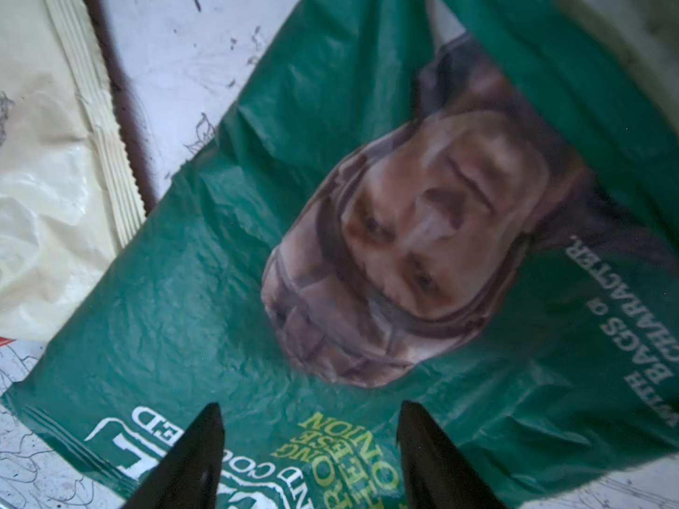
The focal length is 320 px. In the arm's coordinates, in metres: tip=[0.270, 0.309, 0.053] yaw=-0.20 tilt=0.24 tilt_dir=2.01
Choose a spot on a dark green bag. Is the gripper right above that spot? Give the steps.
Dark green bag: pixel (575, 374)
Spot straight below the gripper: (323, 377)
Error right in the image: about 0.087 m
Error up in the image: about 0.005 m
Image right, in the arm's axes = (cos(yaw), sin(yaw)) = (cos(-0.20), sin(-0.20)) = (0.980, -0.199)
Image up, in the arm's axes = (-sin(yaw), cos(yaw)) = (0.199, 0.980)
Move = error right * image right + error up * image up = 0.087 * (0.980, -0.199) + 0.005 * (0.199, 0.980) = (0.086, -0.012) m
Goal = tip + move = (0.270, 0.309) + (0.086, -0.012) = (0.356, 0.297) m
Distance to move = sqrt(0.086^2 + (-0.012)^2) = 0.087 m
Lined up (within 0.02 m)? 0.087 >= 0.02, so no
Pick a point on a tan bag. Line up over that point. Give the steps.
Tan bag: pixel (8, 206)
Spot straight below the gripper: (323, 377)
Error right in the image: about -0.126 m
Error up in the image: about 0.054 m
Image right, in the arm's axes = (cos(yaw), sin(yaw)) = (cos(-0.20), sin(-0.20)) = (0.980, -0.199)
Image up, in the arm's axes = (-sin(yaw), cos(yaw)) = (0.199, 0.980)
Move = error right * image right + error up * image up = -0.126 * (0.980, -0.199) + 0.054 * (0.199, 0.980) = (-0.113, 0.078) m
Goal = tip + move = (0.270, 0.309) + (-0.113, 0.078) = (0.157, 0.387) m
Distance to move = sqrt((-0.113)^2 + 0.078^2) = 0.137 m
Lined up already (within 0.02 m)? 0.137 >= 0.02, so no
